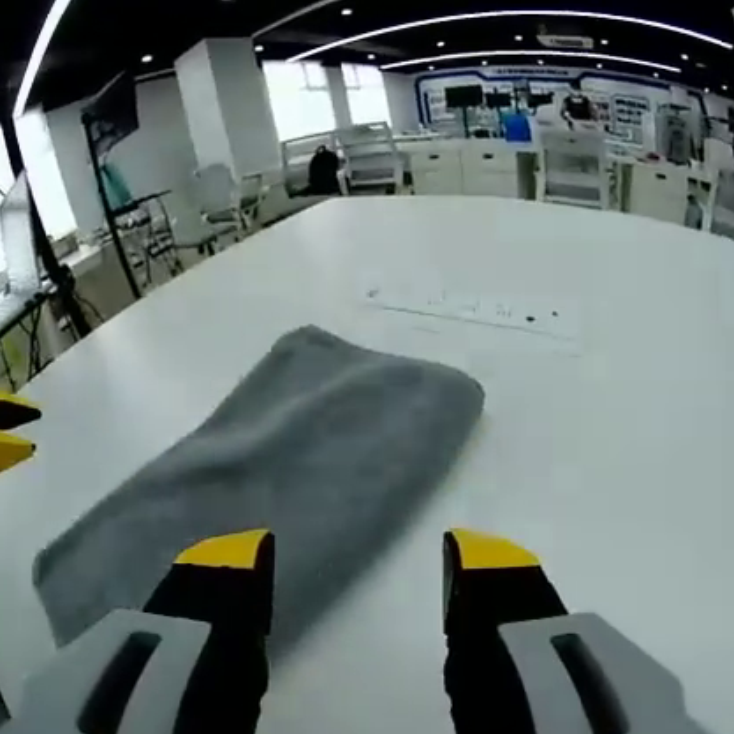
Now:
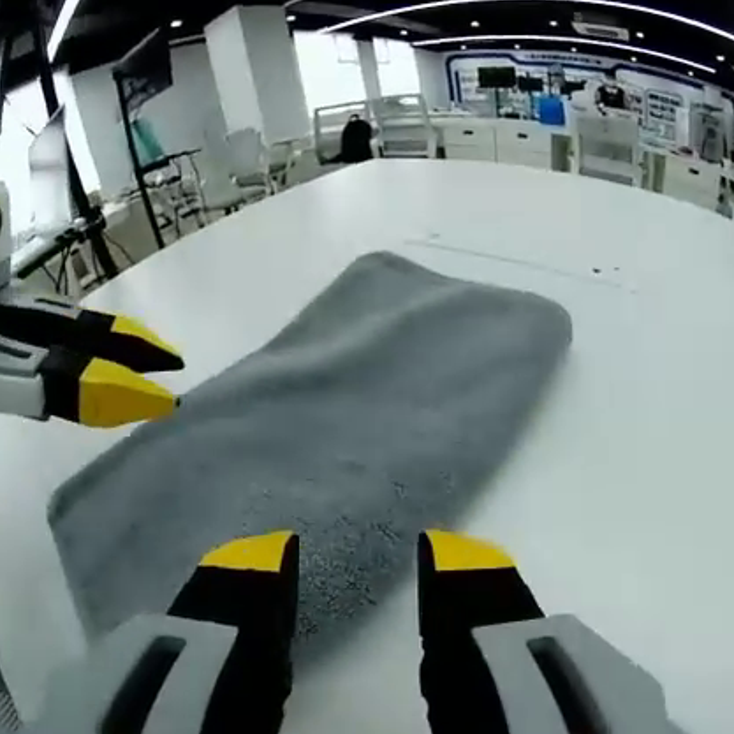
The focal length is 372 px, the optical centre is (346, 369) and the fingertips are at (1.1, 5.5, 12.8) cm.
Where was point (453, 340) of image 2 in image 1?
[361, 421]
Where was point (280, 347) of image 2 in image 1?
[209, 432]
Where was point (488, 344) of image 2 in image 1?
[395, 423]
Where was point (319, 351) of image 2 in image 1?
[240, 438]
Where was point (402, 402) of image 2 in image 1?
[317, 480]
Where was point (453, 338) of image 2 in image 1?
[361, 420]
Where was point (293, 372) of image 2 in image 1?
[216, 459]
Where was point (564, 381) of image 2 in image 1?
[481, 444]
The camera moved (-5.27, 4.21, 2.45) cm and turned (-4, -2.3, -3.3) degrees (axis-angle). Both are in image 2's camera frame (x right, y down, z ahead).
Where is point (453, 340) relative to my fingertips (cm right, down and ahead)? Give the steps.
Same point in image 1: (361, 421)
Lens distortion: small
Corrected for the turn = (361, 421) rotated by (4, 2.3, 3.3) degrees = (374, 396)
Shift in x = 374 - 453 = -79 px
Pixels from centre = 374 - 346 = 28 px
Depth = (focal length * move right - pixels from centre * move ahead) / shift = (372 * (-5.27) - 28 * 2.45) / (-79) = (-1960.44 - 68.6) / (-79) = -2029.04 / (-79) = 25.7 cm
Right of the camera ≈ 7.6 cm
Down from the camera ≈ -2.1 cm
From the fingertips = (right, down, depth) - fingertips = (7.6, -2.1, 25.7) - (1.1, 5.5, 12.8) = (6.5, -7.6, 12.9) cm
If I closed now, would that point be between the fingertips? no
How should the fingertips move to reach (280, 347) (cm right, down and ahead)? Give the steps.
Same point in image 1: (209, 432)
Lens distortion: too large to triangulate
Depth ≈ 29.6 cm
Right of the camera = (x - centre x) * depth / focal length = (280 - 346) * 29.6 / 372 = -5.3 cm
Down from the camera = (y - centre y) * depth / focal length = (347 - 369) * 29.6 / 372 = -1.8 cm
From the fingertips = (right, down, depth) - fingertips = (-5.3, -1.8, 29.6) - (1.1, 5.5, 12.8) = (-6.4, -7.3, 16.8) cm
If I closed now, would that point be between the fingertips? no
